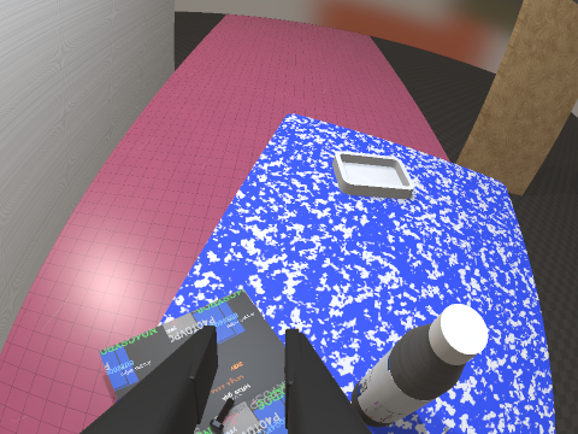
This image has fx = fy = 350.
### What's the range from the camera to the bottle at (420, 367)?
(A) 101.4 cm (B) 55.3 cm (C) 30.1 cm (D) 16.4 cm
D

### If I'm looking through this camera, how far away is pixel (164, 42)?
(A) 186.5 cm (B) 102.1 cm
B

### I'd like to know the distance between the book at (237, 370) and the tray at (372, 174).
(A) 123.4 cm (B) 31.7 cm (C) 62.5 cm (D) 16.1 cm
B

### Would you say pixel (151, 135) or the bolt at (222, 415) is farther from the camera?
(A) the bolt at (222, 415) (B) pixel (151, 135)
B

